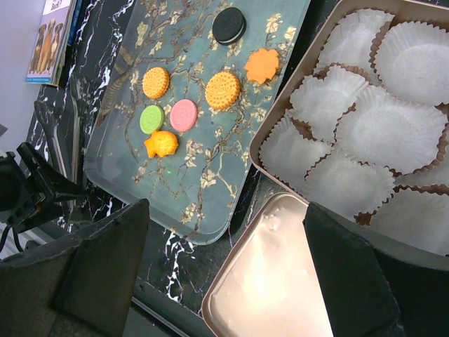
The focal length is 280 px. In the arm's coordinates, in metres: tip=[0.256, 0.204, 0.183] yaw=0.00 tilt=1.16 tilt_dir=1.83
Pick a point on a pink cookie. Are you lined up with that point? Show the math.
Pink cookie: pixel (183, 115)
Where the gripper would land, going straight down: (306, 218)
Gap right in the picture ≈ -0.153 m
Gap up in the picture ≈ 0.144 m
Picture right, in the arm's axes = (cos(yaw), sin(yaw)) = (cos(0.00), sin(0.00)) = (1.000, 0.000)
Picture up, in the arm's axes = (-sin(yaw), cos(yaw)) = (0.000, 1.000)
Move = gap right * picture right + gap up * picture up = -0.153 * (1.000, 0.000) + 0.144 * (0.000, 1.000) = (-0.153, 0.144) m
Goal = tip + move = (0.256, 0.204) + (-0.153, 0.144) = (0.103, 0.348) m
Distance to move = sqrt((-0.153)^2 + 0.144^2) = 0.210 m
Lined up (within 0.02 m)? 0.210 >= 0.02, so no
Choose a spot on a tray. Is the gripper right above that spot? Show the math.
Tray: pixel (192, 186)
Where the gripper would land, going straight down: (306, 218)
Gap right in the picture ≈ -0.146 m
Gap up in the picture ≈ 0.047 m
Picture right, in the arm's axes = (cos(yaw), sin(yaw)) = (cos(0.00), sin(0.00)) = (1.000, 0.000)
Picture up, in the arm's axes = (-sin(yaw), cos(yaw)) = (0.000, 1.000)
Move = gap right * picture right + gap up * picture up = -0.146 * (1.000, 0.000) + 0.047 * (0.000, 1.000) = (-0.146, 0.047) m
Goal = tip + move = (0.256, 0.204) + (-0.146, 0.047) = (0.110, 0.251) m
Distance to move = sqrt((-0.146)^2 + 0.047^2) = 0.153 m
Lined up (within 0.02 m)? 0.153 >= 0.02, so no
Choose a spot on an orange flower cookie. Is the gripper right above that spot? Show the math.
Orange flower cookie: pixel (262, 64)
Where the gripper would land, going straight down: (306, 218)
Gap right in the picture ≈ -0.031 m
Gap up in the picture ≈ 0.177 m
Picture right, in the arm's axes = (cos(yaw), sin(yaw)) = (cos(0.00), sin(0.00)) = (1.000, 0.000)
Picture up, in the arm's axes = (-sin(yaw), cos(yaw)) = (0.000, 1.000)
Move = gap right * picture right + gap up * picture up = -0.031 * (1.000, 0.000) + 0.177 * (0.000, 1.000) = (-0.031, 0.177) m
Goal = tip + move = (0.256, 0.204) + (-0.031, 0.177) = (0.225, 0.381) m
Distance to move = sqrt((-0.031)^2 + 0.177^2) = 0.180 m
Lined up (within 0.02 m)? 0.180 >= 0.02, so no
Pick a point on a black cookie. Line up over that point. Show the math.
Black cookie: pixel (229, 22)
Where the gripper would land, going straight down: (306, 218)
Gap right in the picture ≈ -0.073 m
Gap up in the picture ≈ 0.251 m
Picture right, in the arm's axes = (cos(yaw), sin(yaw)) = (cos(0.00), sin(0.00)) = (1.000, 0.000)
Picture up, in the arm's axes = (-sin(yaw), cos(yaw)) = (0.000, 1.000)
Move = gap right * picture right + gap up * picture up = -0.073 * (1.000, 0.000) + 0.251 * (0.000, 1.000) = (-0.073, 0.251) m
Goal = tip + move = (0.256, 0.204) + (-0.073, 0.251) = (0.183, 0.455) m
Distance to move = sqrt((-0.073)^2 + 0.251^2) = 0.261 m
Already lined up (within 0.02 m)? 0.261 >= 0.02, so no
